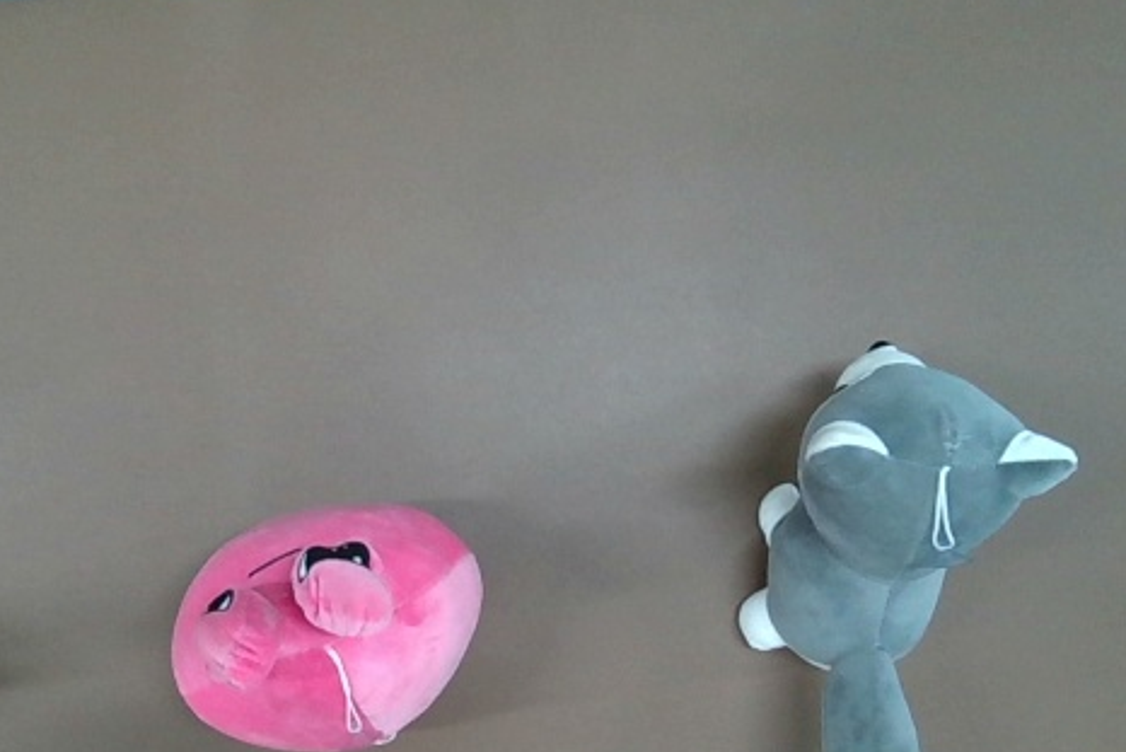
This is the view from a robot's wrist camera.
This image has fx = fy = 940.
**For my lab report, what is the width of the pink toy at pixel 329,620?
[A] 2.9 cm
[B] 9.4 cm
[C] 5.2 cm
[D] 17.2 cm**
[D] 17.2 cm

